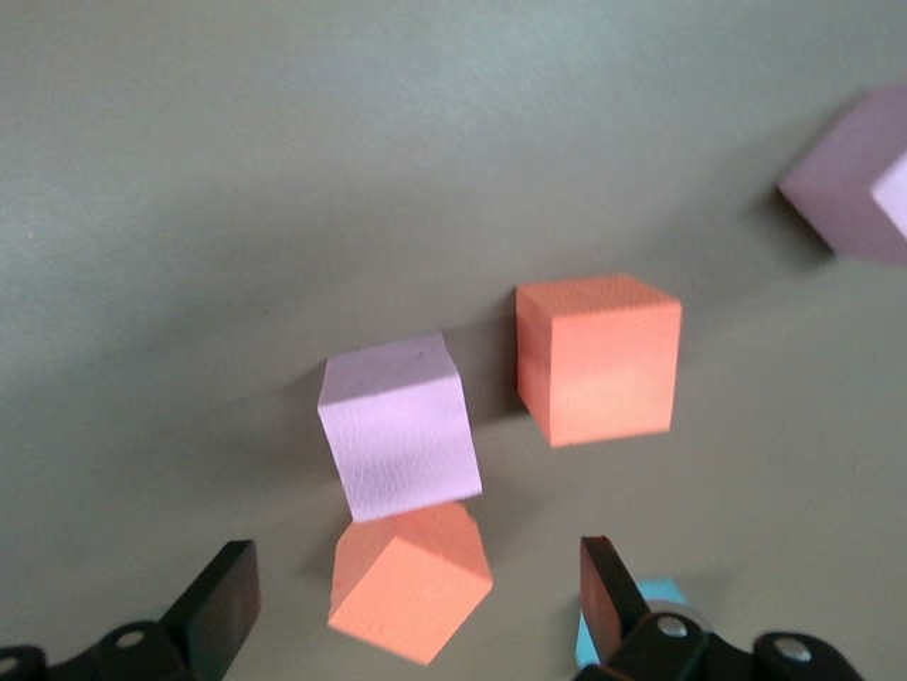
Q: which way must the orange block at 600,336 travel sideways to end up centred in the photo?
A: left
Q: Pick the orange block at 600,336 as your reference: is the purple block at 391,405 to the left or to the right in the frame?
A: left
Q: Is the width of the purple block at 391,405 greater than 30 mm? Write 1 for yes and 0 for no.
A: 1
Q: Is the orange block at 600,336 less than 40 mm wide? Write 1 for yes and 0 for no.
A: 0
